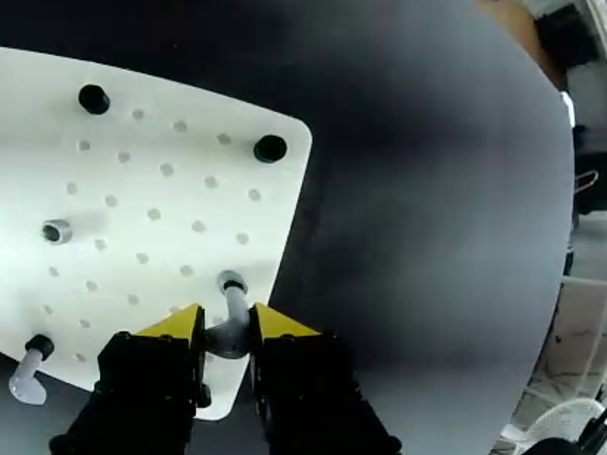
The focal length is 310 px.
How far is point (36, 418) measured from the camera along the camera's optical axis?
10.6 centimetres

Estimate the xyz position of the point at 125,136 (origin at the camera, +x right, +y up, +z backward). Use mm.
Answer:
(-75, 39, -113)

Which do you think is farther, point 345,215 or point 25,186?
point 345,215

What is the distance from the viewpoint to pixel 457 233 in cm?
19.2

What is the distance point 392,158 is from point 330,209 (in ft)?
0.16

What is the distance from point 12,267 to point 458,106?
281 mm

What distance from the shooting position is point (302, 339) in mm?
93

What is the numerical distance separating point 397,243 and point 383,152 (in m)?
0.05

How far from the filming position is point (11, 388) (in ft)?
0.24

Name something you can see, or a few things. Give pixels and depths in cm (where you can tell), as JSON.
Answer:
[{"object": "grey peg", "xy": [56, 233], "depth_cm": 9.8}, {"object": "white earbud", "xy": [234, 318]}]

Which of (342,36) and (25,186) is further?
(342,36)

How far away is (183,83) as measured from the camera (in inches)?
4.93

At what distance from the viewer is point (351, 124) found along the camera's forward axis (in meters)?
0.16

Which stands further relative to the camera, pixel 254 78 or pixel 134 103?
pixel 254 78

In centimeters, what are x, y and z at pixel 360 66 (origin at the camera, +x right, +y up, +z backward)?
(3.6, 8.8, -15.8)

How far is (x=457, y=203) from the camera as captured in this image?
0.19 meters

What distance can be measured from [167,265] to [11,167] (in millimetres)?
90

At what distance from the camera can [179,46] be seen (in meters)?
0.12
